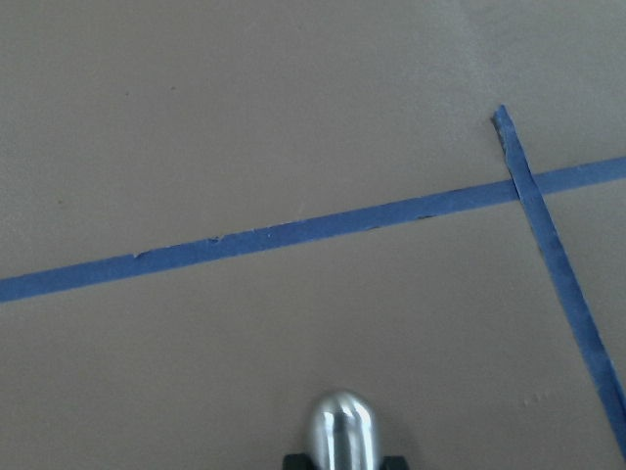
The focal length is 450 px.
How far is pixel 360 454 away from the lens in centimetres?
16.0

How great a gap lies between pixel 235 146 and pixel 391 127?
0.234 ft

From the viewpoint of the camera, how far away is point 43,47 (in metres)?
0.22

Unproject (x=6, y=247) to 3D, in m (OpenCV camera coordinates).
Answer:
(-0.127, 0.004, 0.188)

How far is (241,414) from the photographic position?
16.8 cm

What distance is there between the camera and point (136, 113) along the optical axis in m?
0.21

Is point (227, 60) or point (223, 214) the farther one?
point (227, 60)

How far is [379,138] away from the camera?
205mm

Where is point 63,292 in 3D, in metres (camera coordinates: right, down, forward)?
(-0.100, 0.022, 0.182)

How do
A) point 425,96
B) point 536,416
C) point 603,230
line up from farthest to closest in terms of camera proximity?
point 425,96
point 603,230
point 536,416

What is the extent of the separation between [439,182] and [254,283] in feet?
0.30

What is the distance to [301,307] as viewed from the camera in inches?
7.11

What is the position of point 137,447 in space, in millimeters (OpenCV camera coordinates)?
(-64, 76, 164)

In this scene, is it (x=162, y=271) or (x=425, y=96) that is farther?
(x=425, y=96)

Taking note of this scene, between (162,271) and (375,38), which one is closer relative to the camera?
(162,271)

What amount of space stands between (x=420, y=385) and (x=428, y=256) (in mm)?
51

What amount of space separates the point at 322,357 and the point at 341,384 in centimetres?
1.2

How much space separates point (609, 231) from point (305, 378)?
0.465 feet

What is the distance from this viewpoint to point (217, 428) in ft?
0.55

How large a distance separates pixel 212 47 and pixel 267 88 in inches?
1.42

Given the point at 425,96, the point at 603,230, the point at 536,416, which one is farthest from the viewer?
the point at 425,96

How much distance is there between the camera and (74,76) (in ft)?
0.70

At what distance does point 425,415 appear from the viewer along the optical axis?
0.17 metres
